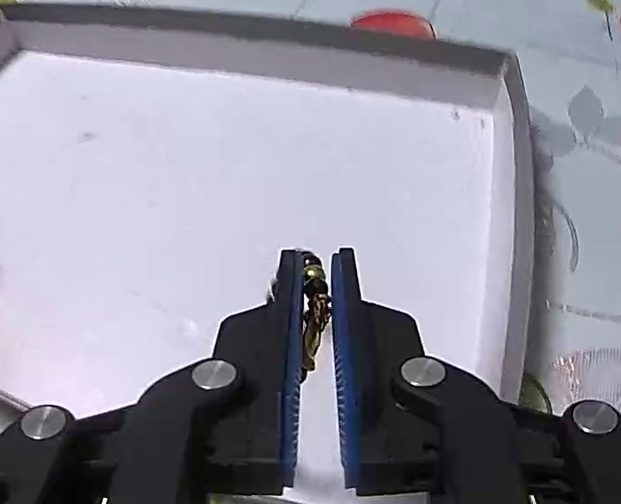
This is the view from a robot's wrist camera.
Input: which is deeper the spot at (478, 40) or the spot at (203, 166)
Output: The spot at (478, 40).
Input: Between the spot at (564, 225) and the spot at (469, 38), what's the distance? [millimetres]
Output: 133 millimeters.
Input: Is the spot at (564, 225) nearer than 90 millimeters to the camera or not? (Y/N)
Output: N.
